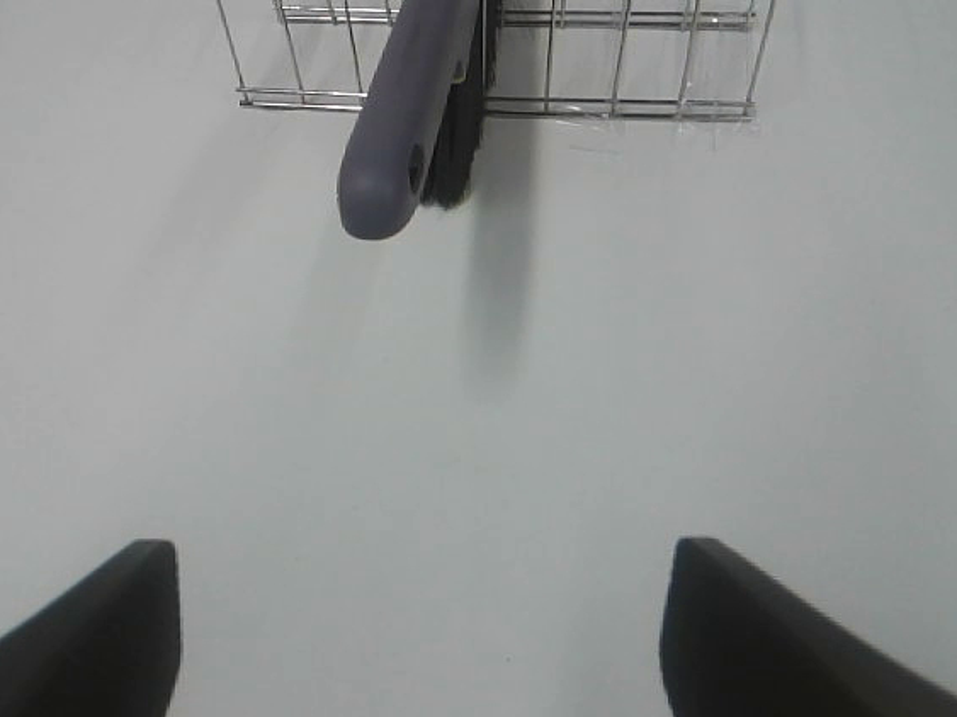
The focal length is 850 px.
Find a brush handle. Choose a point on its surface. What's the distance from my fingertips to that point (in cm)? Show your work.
Where the fingertips would meet: pixel (422, 599), depth ≈ 12.0 cm
Brush handle: pixel (391, 145), depth ≈ 30.1 cm
Ahead = object depth − fingertip depth = 30.1 − 12.0 = 18.1 cm
Right of the fingertips ≈ -1.0 cm
Down from the fingertips ≈ -11.4 cm
Straight-line distance = √(ahead² + right² + down²) = √(18.1² + (-1.0)² + (-11.4)²) = 21.4 cm
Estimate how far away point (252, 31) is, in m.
0.557
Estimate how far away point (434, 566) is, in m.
0.366
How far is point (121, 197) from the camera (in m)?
0.490
